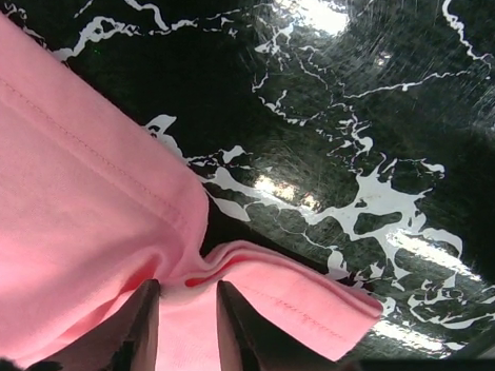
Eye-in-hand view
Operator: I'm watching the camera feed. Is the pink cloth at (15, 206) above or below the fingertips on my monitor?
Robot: In the shot, the pink cloth at (15, 206) is above the fingertips.
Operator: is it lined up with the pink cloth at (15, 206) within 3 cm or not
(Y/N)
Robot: N
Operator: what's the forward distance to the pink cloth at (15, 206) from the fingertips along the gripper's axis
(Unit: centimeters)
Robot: The pink cloth at (15, 206): 2.7 cm.
